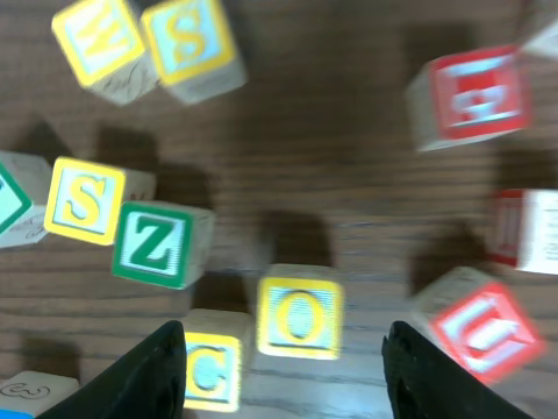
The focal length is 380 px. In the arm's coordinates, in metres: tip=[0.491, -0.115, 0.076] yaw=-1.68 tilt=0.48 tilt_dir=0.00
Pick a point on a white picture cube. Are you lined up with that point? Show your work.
White picture cube: at (556, 227)
Spot straight below the gripper: (286, 303)
Gap right in the picture ≈ 0.095 m
Gap up in the picture ≈ 0.029 m
Picture right, in the arm's axes = (cos(yaw), sin(yaw)) = (cos(-1.68), sin(-1.68)) = (-0.109, -0.994)
Picture up, in the arm's axes = (-sin(yaw), cos(yaw)) = (0.994, -0.109)
Move = gap right × picture right + gap up × picture up = 0.095 × (-0.109, -0.994) + 0.029 × (0.994, -0.109) = (0.018, -0.098) m
New position = tip + move = (0.491, -0.115) + (0.018, -0.098) = (0.509, -0.213) m
Distance to move = √(0.018² + (-0.098)²) = 0.100 m
Lined up (within 0.02 m)? 0.100 ≥ 0.02, so no
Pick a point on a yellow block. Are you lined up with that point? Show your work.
Yellow block: at (300, 302)
Spot straight below the gripper: (286, 303)
Gap right in the picture ≈ 0.005 m
Gap up in the picture ≈ 0.001 m
Picture right, in the arm's axes = (cos(yaw), sin(yaw)) = (cos(-1.68), sin(-1.68)) = (-0.109, -0.994)
Picture up, in the arm's axes = (-sin(yaw), cos(yaw)) = (0.994, -0.109)
Move = gap right × picture right + gap up × picture up = 0.005 × (-0.109, -0.994) + 0.001 × (0.994, -0.109) = (0.000, -0.005) m
New position = tip + move = (0.491, -0.115) + (0.000, -0.005) = (0.491, -0.120) m
Distance to move = √(0.000² + (-0.005)²) = 0.005 m
Lined up (within 0.02 m)? 0.005 < 0.02, so yes
